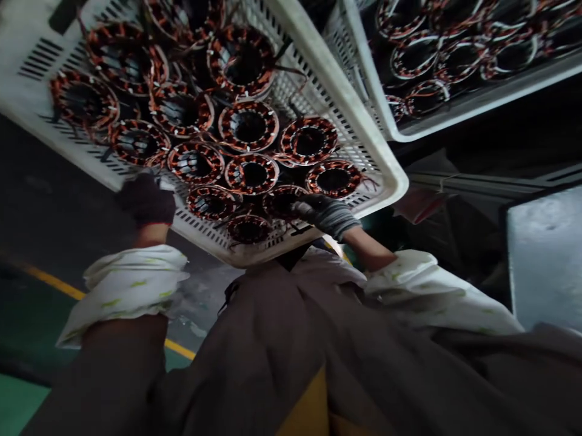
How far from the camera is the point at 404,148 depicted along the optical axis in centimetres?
90.3

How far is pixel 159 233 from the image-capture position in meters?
0.292

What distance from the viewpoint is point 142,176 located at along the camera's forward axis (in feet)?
1.014

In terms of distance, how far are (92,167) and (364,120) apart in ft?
1.532

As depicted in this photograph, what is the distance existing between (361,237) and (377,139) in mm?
205

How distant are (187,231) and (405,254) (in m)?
0.403

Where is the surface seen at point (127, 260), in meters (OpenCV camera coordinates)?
(-0.211, 0.072, 0.216)

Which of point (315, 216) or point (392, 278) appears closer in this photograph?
point (392, 278)

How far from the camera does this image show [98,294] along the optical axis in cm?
17.9

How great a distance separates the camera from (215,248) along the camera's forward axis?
414mm

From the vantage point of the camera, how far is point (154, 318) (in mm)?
207

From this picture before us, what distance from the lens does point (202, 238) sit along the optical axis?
1.325 feet

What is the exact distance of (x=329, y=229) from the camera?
341mm

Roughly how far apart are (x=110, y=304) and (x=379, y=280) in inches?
13.55

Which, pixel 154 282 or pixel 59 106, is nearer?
pixel 154 282

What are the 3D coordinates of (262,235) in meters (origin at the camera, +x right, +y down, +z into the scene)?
(-0.077, 0.059, 0.487)

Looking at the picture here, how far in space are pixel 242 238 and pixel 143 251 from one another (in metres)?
0.268

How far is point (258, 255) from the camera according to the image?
1.448 ft

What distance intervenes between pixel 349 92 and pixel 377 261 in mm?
330

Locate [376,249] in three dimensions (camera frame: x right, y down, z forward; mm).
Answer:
(125, 63, 319)
